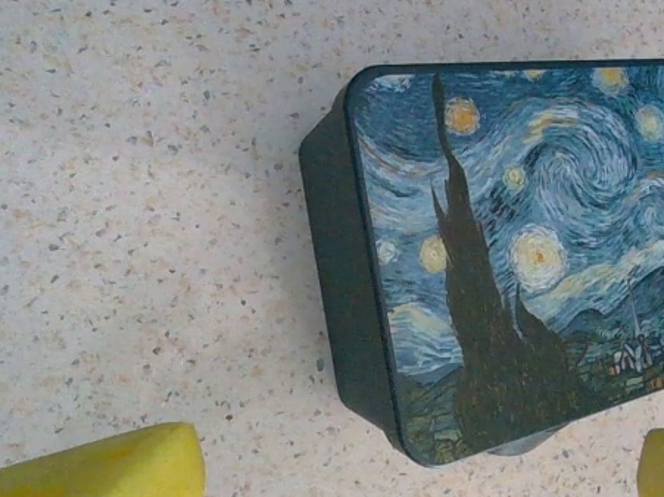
Prompt: aligned with the tin near (558, 249) within 2.7 cm?
Response: No.

Prompt: The tin near (558, 249) — how far ahead of the fingertips along the approach axis?
Response: 11.1 cm.

